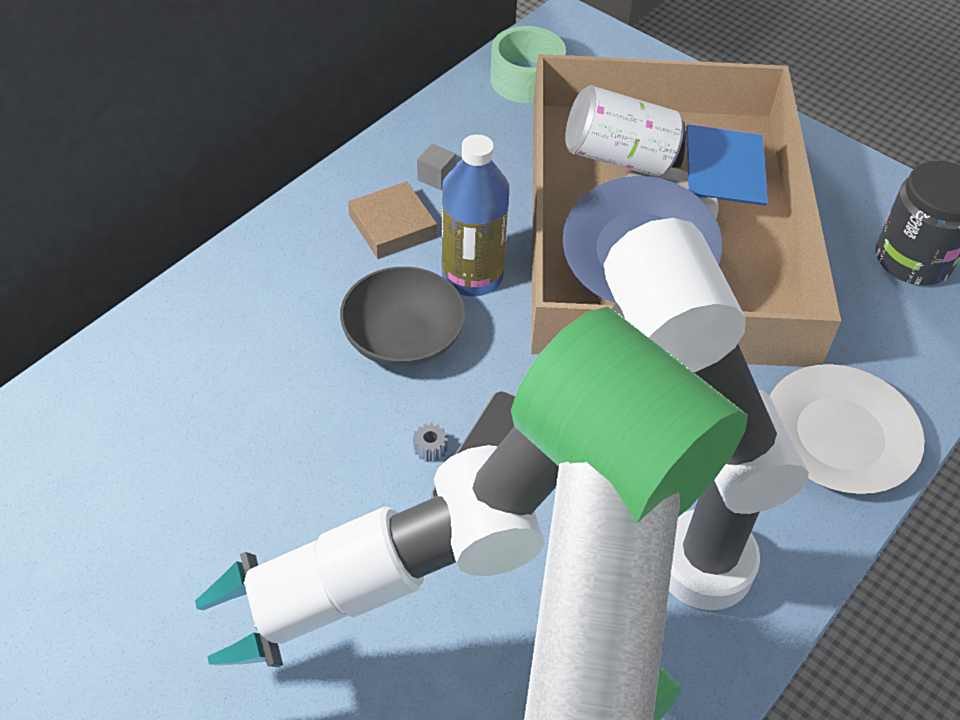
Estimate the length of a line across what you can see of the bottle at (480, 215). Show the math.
True size ≈ 6.5 cm
Opposite edges: (442, 215), (507, 215)
Size in pixels = 507 − 442 = 65 px
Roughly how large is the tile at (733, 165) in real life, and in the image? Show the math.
True size ≈ 9.0 cm
Opposite edges: (687, 159), (764, 170)
Size in pixels = √((764 − 687)² + (170 − 159)²) = 78 px
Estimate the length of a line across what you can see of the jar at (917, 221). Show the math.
True size ≈ 12.9 cm
Opposite edges: (917, 166), (917, 284)
Size in pixels = 284 − 166 = 118 px
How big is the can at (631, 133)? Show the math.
True size ≈ 12.4 cm
Opposite edges: (569, 115), (679, 147)
Size in pixels = √((679 − 569)² + (147 − 115)²) = 115 px
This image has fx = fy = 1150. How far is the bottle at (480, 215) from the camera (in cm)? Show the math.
Depth = focal length × true size ÷ size in pixels = 1150 × 6.5 ÷ 65 = 115.0 cm
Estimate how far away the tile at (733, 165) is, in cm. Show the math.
Depth = focal length × true size ÷ size in pixels = 1150 × 9.0 ÷ 78 = 132.7 cm
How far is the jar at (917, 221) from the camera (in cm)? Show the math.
Depth = focal length × true size ÷ size in pixels = 1150 × 12.9 ÷ 118 = 125.7 cm
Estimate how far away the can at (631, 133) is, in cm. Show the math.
Depth = focal length × true size ÷ size in pixels = 1150 × 12.4 ÷ 115 = 124.0 cm
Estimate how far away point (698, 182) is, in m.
1.267
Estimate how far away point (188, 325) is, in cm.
119.8
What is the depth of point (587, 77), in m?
1.394
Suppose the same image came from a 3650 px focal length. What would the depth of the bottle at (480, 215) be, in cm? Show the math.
Depth = focal length × true size ÷ size in pixels = 3650 × 6.5 ÷ 65 = 365.0 cm
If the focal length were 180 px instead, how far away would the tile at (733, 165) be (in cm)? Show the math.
Depth = focal length × true size ÷ size in pixels = 180 × 9.0 ÷ 78 = 20.8 cm
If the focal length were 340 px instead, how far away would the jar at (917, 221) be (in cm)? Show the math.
Depth = focal length × true size ÷ size in pixels = 340 × 12.9 ÷ 118 = 37.2 cm
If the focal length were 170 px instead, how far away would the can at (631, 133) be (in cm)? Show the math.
Depth = focal length × true size ÷ size in pixels = 170 × 12.4 ÷ 115 = 18.3 cm
